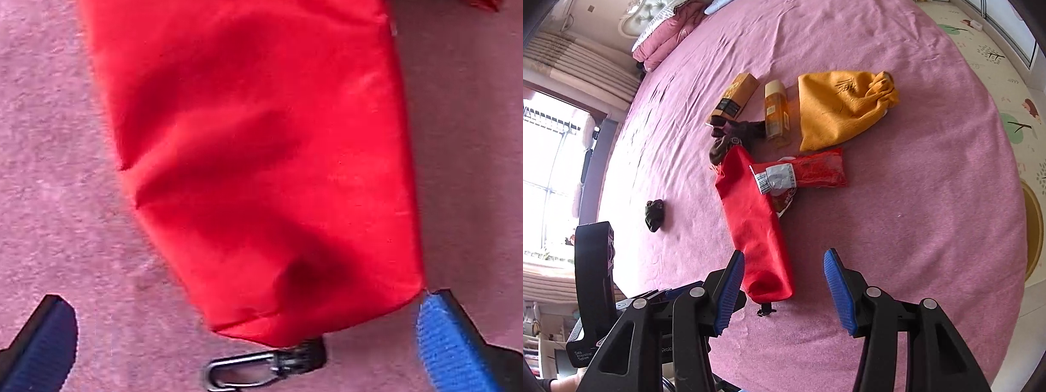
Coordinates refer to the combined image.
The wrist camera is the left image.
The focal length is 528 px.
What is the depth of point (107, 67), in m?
0.158
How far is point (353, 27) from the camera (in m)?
0.154
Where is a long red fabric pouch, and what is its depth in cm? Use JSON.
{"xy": [236, 38], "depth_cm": 15.6}
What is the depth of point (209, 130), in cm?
16.4
